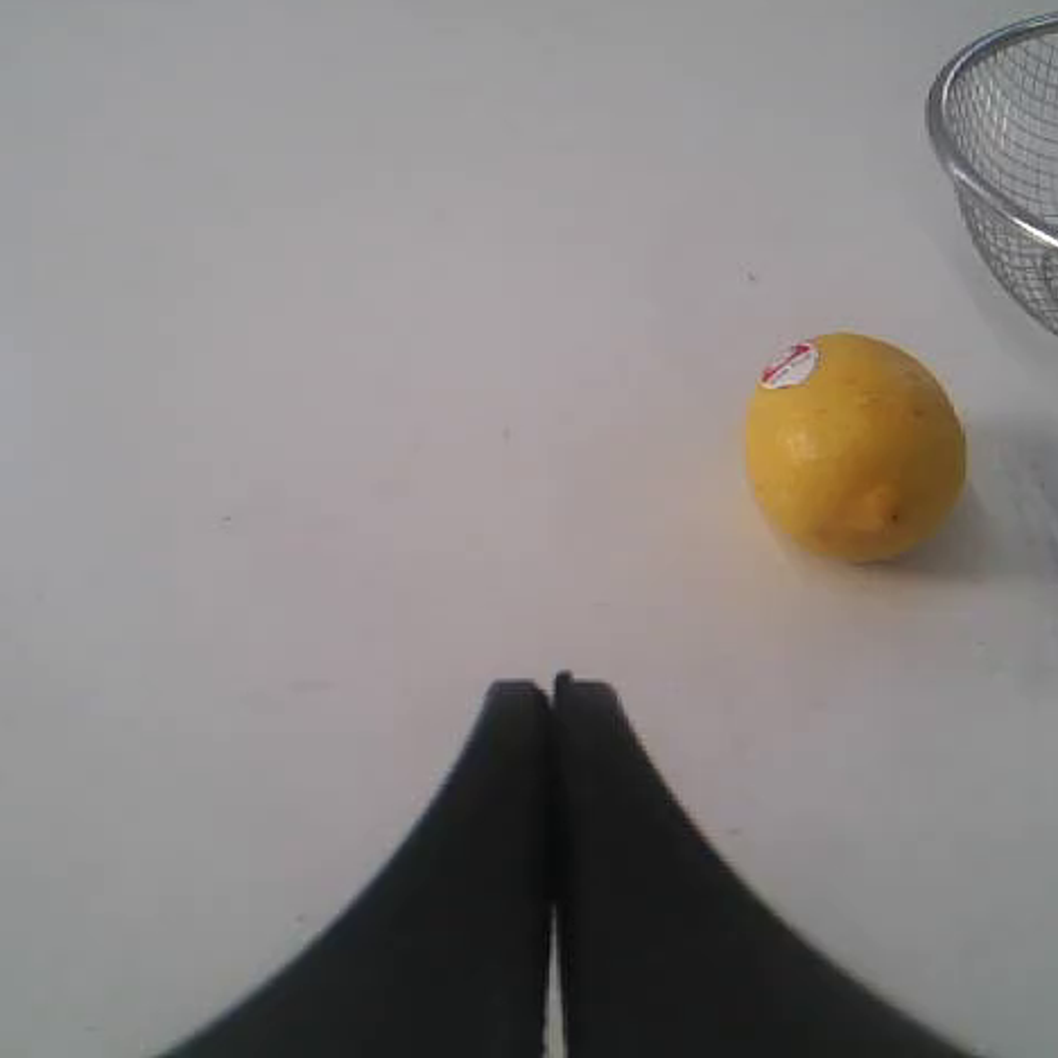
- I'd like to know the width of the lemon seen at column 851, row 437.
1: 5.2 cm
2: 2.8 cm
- 1
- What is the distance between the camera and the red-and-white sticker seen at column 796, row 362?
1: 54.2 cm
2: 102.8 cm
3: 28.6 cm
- 3
